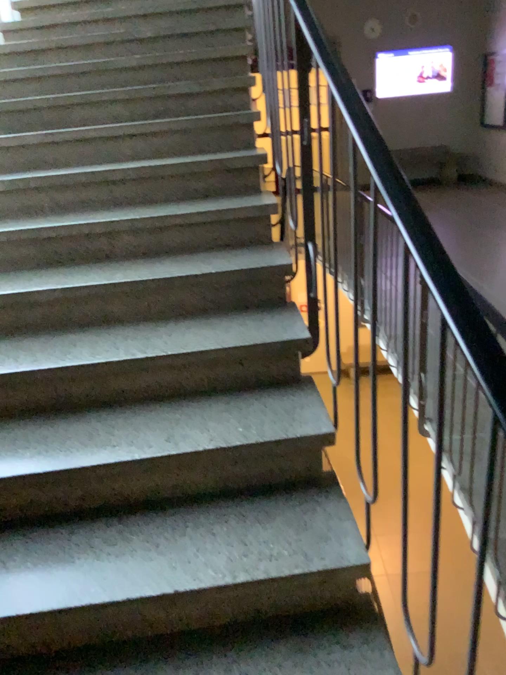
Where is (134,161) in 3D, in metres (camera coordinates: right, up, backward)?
(-0.54, 0.77, -2.55)

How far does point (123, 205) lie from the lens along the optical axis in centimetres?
237

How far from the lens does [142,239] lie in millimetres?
2184

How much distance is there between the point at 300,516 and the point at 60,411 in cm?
82

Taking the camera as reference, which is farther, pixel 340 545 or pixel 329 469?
pixel 329 469

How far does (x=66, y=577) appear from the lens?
1.31m

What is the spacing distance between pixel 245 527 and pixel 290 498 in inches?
6.2

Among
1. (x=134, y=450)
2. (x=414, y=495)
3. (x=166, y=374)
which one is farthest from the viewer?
(x=166, y=374)

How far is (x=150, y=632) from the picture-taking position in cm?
131

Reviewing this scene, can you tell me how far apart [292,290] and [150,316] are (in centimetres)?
51

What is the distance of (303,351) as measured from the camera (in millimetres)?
1745

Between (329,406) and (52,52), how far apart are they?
2805mm

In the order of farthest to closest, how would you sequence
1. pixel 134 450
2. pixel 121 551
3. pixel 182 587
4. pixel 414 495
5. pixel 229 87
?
1. pixel 229 87
2. pixel 134 450
3. pixel 121 551
4. pixel 182 587
5. pixel 414 495

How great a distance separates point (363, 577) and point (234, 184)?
169cm

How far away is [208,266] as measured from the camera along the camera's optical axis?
1982mm

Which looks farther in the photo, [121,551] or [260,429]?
[260,429]

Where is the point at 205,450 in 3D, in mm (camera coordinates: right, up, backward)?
(-123, -322, -1489)

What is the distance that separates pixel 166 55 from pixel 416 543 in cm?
291

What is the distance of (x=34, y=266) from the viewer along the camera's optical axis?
2150 millimetres

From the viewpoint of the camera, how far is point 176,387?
1.76 m

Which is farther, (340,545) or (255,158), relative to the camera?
(255,158)

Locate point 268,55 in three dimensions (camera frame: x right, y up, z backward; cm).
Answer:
(7, 108, -219)

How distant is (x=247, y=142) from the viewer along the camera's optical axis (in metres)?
2.59
